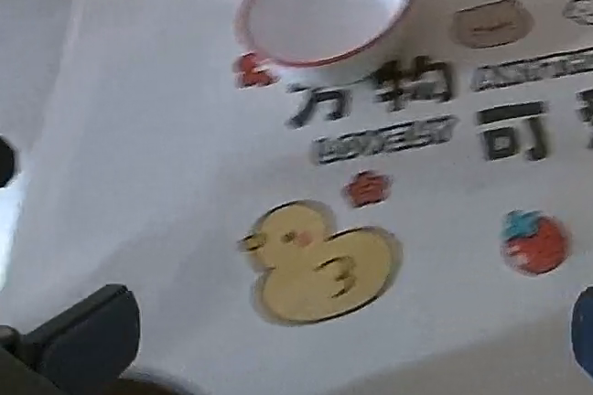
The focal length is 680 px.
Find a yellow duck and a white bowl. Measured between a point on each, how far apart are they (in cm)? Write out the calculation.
Yellow duck: pixel (319, 275), depth ≈ 28.8 cm
White bowl: pixel (329, 11), depth ≈ 36.6 cm
Gap across the image ≈ 12.8 cm
Depth gap = 36.6 − 28.8 = 7.8 cm
Distance = √(gap across the image² + depth gap²) = √(12.8² + 7.8²) = 15.0 cm
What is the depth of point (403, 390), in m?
0.248
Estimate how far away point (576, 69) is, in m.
0.318
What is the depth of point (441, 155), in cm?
30.9
